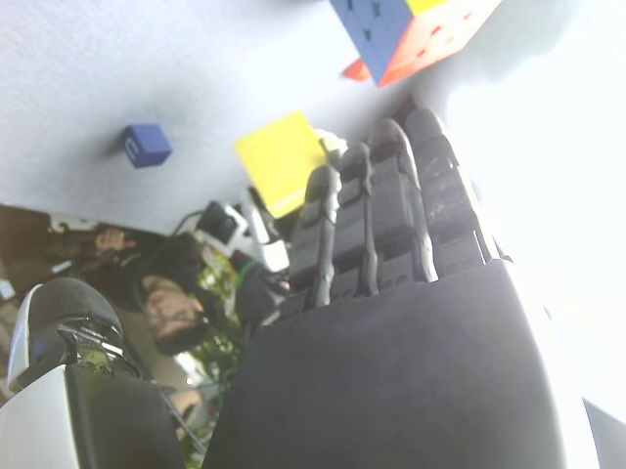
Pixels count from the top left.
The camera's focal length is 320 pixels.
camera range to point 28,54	19.7cm
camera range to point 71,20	19.3cm
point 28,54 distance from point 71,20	3.6cm
